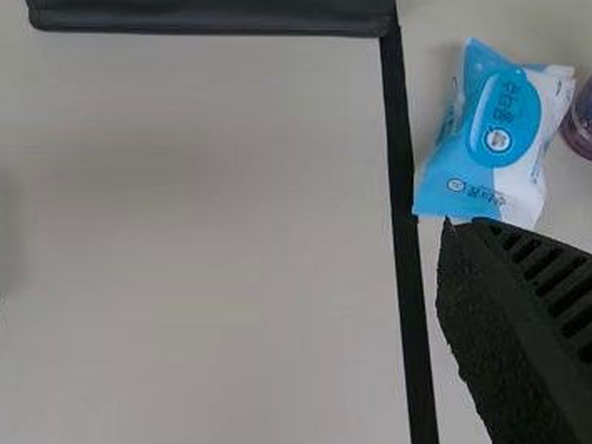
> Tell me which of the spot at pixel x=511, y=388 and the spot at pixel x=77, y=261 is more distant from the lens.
spot at pixel x=77, y=261
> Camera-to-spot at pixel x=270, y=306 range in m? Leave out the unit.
0.450
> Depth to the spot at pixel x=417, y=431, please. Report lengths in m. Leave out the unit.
0.425
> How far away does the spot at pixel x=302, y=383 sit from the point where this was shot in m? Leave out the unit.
0.431
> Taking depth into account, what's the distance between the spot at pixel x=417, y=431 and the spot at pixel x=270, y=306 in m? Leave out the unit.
0.123
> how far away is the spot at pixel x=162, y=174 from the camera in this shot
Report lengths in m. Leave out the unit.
0.483
